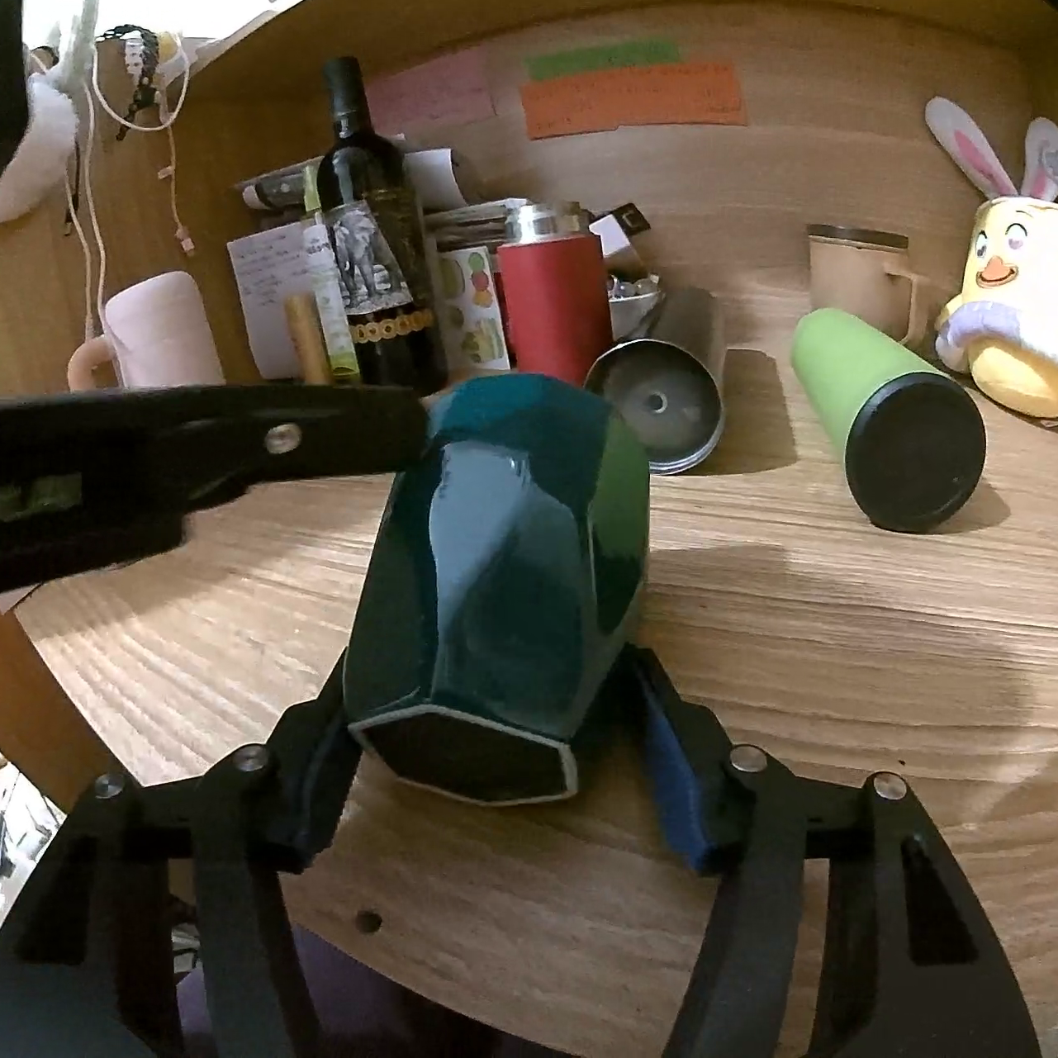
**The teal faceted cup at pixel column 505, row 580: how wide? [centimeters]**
5.3 cm

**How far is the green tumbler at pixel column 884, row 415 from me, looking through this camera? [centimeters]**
13.8 cm

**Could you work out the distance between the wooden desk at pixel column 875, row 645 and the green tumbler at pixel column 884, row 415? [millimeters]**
82 mm

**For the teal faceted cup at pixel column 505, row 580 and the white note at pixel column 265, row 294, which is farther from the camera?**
the white note

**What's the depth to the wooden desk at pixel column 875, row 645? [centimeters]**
11.9 cm

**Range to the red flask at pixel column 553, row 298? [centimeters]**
25.7 cm

